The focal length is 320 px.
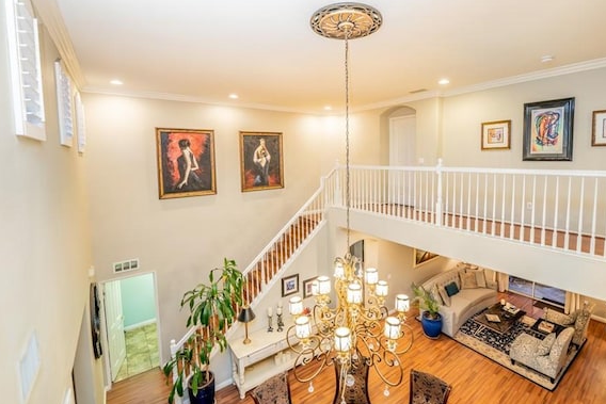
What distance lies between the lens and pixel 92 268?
4.96 meters

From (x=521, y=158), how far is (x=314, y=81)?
3.77 meters

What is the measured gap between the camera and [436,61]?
4.31 metres

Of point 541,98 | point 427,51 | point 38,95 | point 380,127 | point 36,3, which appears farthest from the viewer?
point 380,127

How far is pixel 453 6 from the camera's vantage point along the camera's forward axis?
110 inches

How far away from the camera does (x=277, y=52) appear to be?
150 inches

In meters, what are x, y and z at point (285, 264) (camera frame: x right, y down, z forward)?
(-0.34, 1.23, 6.26)

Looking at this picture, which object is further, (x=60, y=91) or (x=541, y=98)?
(x=541, y=98)

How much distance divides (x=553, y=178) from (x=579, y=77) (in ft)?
4.91

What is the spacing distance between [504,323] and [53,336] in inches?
319

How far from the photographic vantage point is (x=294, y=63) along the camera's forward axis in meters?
4.20

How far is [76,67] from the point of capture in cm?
410

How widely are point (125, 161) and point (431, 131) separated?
5.77m

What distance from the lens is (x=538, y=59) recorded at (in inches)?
171

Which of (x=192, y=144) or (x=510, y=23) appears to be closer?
(x=510, y=23)

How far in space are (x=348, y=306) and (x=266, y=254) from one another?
3.23 metres

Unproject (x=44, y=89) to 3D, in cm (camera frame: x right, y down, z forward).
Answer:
(-189, -82, 238)

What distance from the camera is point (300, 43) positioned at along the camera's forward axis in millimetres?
3527

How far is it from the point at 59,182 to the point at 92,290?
2.66m

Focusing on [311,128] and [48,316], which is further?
[311,128]

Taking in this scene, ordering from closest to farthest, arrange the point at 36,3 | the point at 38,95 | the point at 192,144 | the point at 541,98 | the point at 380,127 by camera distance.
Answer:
the point at 38,95
the point at 36,3
the point at 541,98
the point at 192,144
the point at 380,127

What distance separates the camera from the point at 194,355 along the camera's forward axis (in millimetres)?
5162

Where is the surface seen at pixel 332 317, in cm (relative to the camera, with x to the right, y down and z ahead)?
(29, 115, 318)
